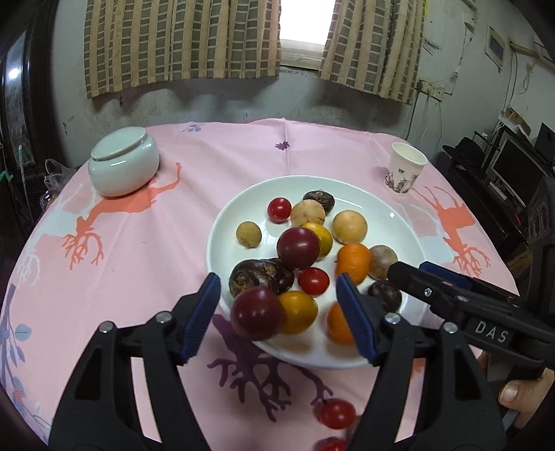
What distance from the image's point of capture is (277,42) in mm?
624

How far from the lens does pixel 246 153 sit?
37.7cm

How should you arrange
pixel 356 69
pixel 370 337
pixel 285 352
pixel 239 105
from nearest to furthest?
pixel 370 337
pixel 285 352
pixel 356 69
pixel 239 105

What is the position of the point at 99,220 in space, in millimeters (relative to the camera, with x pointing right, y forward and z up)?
(-269, 239, 0)

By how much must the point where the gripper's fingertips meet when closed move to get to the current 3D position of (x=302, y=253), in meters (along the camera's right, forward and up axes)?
(0.021, 0.050, 0.006)

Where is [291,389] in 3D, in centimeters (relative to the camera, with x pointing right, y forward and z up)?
(1.2, 13.8, -14.3)

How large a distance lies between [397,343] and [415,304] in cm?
17.3

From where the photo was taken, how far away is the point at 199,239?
0.245m

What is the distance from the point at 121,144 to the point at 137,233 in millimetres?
145

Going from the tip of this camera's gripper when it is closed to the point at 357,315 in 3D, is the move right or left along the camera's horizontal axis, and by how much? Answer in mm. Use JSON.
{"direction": "right", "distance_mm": 33}

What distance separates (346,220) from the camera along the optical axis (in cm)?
24.5

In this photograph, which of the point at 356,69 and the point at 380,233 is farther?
the point at 356,69

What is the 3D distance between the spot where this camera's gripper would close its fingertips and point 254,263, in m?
0.048

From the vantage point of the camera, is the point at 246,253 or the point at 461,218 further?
the point at 461,218

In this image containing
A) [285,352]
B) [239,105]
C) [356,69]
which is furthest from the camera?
[239,105]

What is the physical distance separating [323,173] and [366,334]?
1.061 ft

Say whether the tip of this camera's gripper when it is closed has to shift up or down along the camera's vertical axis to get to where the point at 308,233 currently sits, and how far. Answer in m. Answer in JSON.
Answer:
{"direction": "up", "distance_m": 0.023}

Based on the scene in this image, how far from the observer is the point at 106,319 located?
0.150 meters

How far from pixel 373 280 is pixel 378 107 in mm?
976

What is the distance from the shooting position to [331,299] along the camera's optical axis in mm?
201

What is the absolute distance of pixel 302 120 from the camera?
918 millimetres

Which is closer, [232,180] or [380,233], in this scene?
[380,233]

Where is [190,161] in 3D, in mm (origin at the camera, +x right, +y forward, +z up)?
(-152, 344, 103)

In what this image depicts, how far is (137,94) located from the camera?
0.700 m

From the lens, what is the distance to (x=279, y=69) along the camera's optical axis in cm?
73.4

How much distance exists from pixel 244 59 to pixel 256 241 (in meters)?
0.730

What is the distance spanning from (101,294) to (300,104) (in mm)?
965
